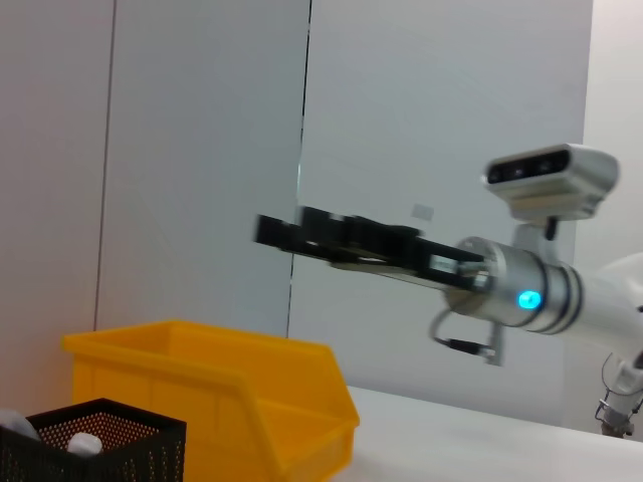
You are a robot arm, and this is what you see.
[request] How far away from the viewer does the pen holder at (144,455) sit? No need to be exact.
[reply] It's roughly 32 centimeters from the lens.
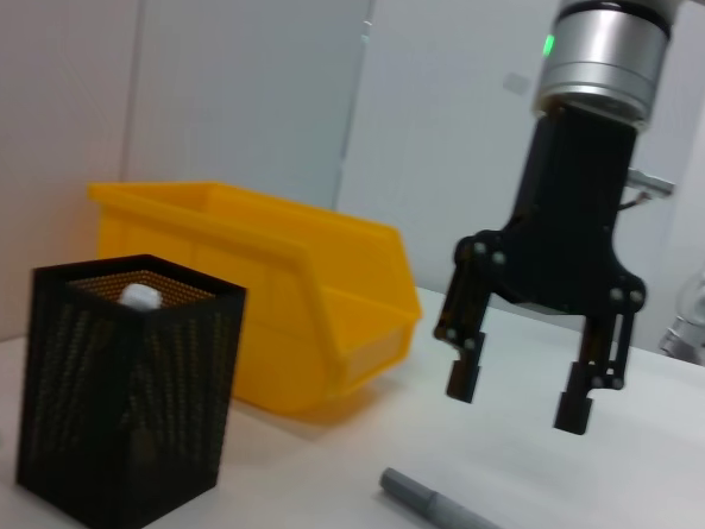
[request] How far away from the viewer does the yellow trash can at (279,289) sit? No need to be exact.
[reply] It's roughly 46 centimeters from the lens.
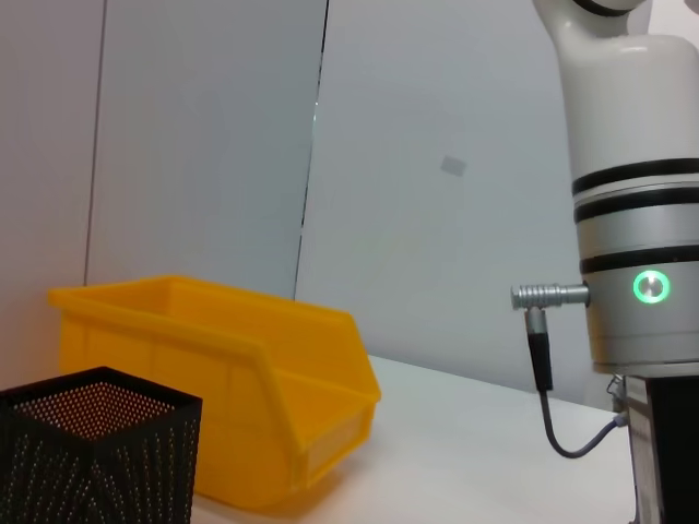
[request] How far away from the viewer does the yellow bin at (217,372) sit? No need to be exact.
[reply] It's roughly 44 centimeters from the lens.
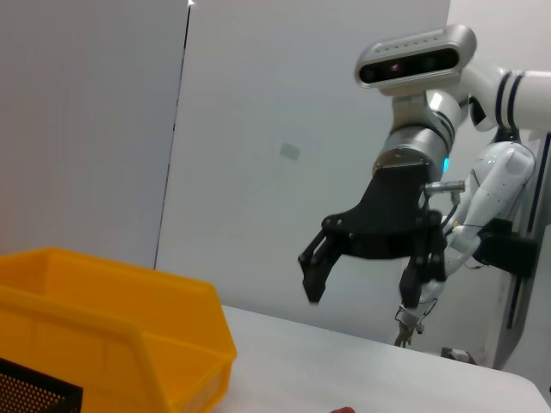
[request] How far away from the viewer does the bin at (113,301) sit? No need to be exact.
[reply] It's roughly 52 centimeters from the lens.
